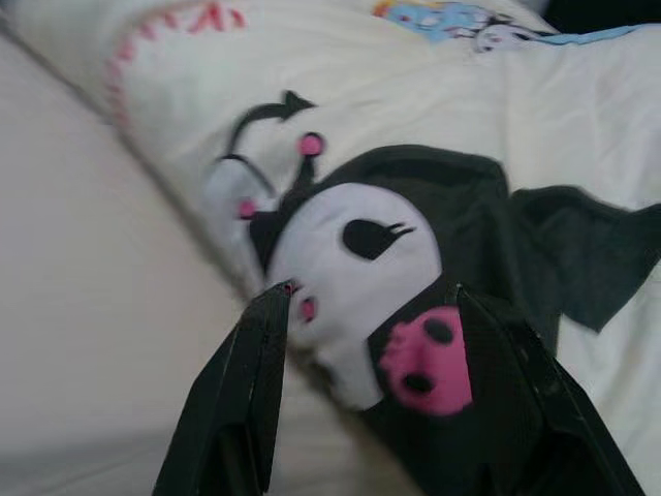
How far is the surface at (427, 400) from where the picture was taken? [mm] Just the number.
154
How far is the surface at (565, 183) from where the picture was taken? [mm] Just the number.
180
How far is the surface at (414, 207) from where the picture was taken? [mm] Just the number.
167
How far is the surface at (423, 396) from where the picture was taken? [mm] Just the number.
155
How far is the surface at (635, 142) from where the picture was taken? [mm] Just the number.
199
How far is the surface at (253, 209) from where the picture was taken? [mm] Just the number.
198
